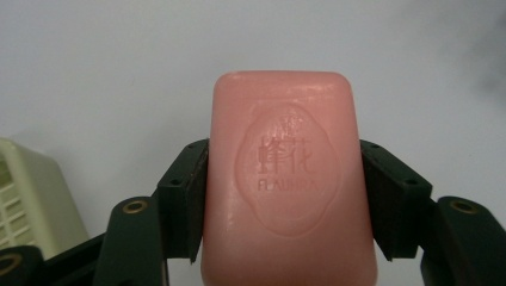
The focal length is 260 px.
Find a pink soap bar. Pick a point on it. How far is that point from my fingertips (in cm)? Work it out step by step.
Where the fingertips would meet: at (275, 160), depth ≈ 11.4 cm
Pink soap bar: at (289, 235), depth ≈ 6.8 cm
Ahead = object depth - fingertip depth = 6.8 - 11.4 = -4.6 cm
Right of the fingertips ≈ 0.0 cm
Down from the fingertips ≈ 1.7 cm
Distance = √(ahead² + right² + down²) = √((-4.6)² + 0.0² + 1.7²) = 4.9 cm
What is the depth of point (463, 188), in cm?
16.7
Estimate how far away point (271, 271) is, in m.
0.066
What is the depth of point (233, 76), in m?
0.083
